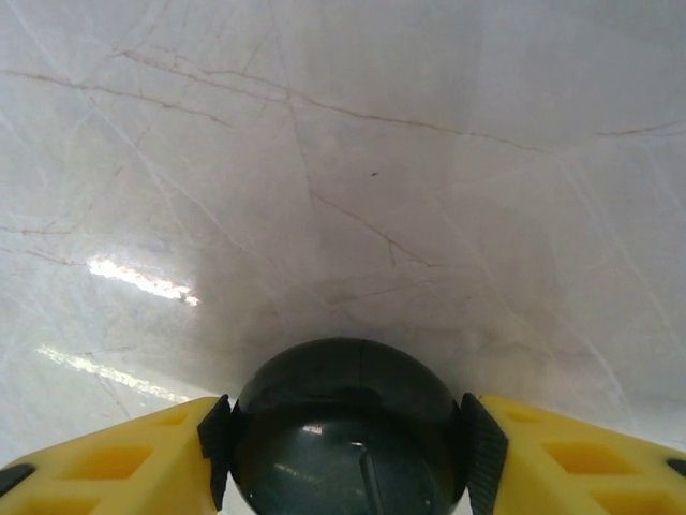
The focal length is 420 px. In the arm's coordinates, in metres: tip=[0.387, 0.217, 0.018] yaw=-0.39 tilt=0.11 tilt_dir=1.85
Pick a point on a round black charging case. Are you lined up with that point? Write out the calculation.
Round black charging case: at (343, 392)
Going straight down, the gripper lands at: (344, 417)
Error right in the picture ≈ 0.001 m
Error up in the picture ≈ 0.016 m
Picture right, in the arm's axes = (cos(yaw), sin(yaw)) = (cos(-0.39), sin(-0.39)) = (0.925, -0.380)
Picture up, in the arm's axes = (-sin(yaw), cos(yaw)) = (0.380, 0.925)
Move = error right · picture right + error up · picture up = 0.001 · (0.925, -0.380) + 0.016 · (0.380, 0.925) = (0.007, 0.014) m
Target = tip + move = (0.387, 0.217) + (0.007, 0.014) = (0.394, 0.231) m
Length of the move = √(0.007² + 0.014²) = 0.016 m
Lined up (within 0.02 m)? 0.016 < 0.02, so yes
